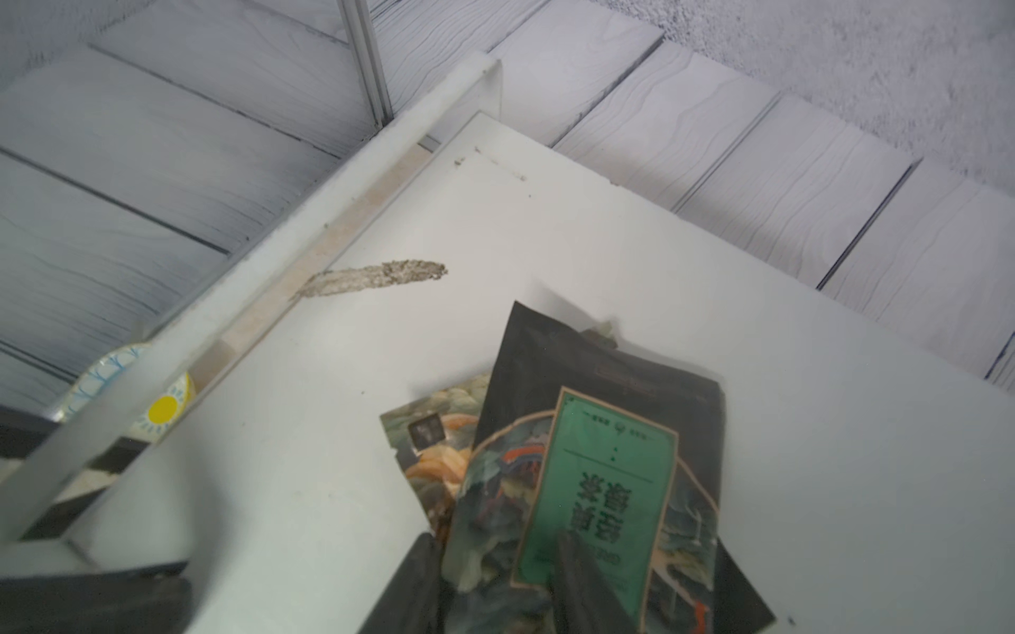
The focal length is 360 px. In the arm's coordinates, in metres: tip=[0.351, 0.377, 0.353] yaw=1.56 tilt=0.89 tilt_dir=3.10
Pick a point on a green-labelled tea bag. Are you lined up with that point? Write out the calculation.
Green-labelled tea bag: pixel (599, 482)
Spot straight below the gripper: (502, 540)
Gap right in the image ≈ 0.025 m
Gap up in the image ≈ 0.013 m
Image right, in the arm's axes = (cos(yaw), sin(yaw)) = (cos(1.56), sin(1.56)) = (0.011, 1.000)
Image up, in the arm's axes = (-sin(yaw), cos(yaw)) = (-1.000, 0.011)
Move = gap right * image right + gap up * image up = 0.025 * (0.011, 1.000) + 0.013 * (-1.000, 0.011) = (-0.013, 0.025) m
Goal = tip + move = (0.351, 0.377) + (-0.013, 0.025) = (0.338, 0.402) m
Distance to move = sqrt((-0.013)^2 + 0.025^2) = 0.028 m
Lined up (within 0.02 m)? 0.028 >= 0.02, so no
